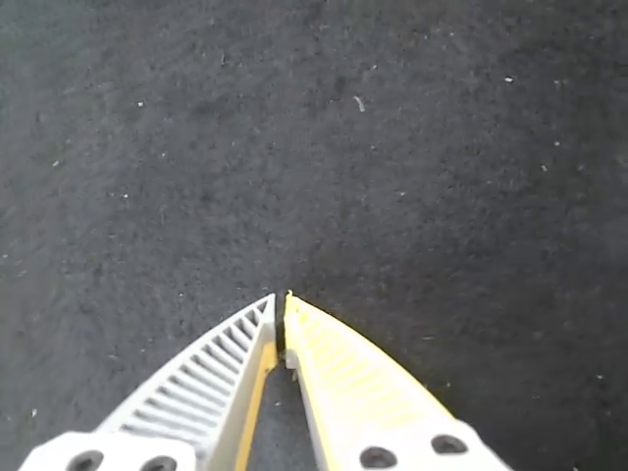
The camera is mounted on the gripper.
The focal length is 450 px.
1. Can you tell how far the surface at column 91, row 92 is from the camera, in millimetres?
132 millimetres.
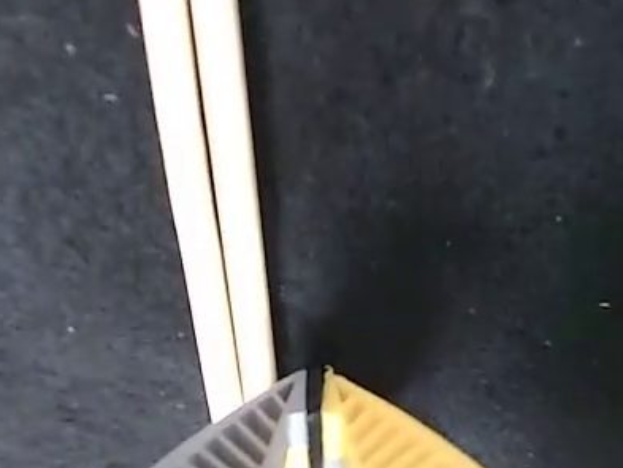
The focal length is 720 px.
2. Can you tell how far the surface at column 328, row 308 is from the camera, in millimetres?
115 millimetres.
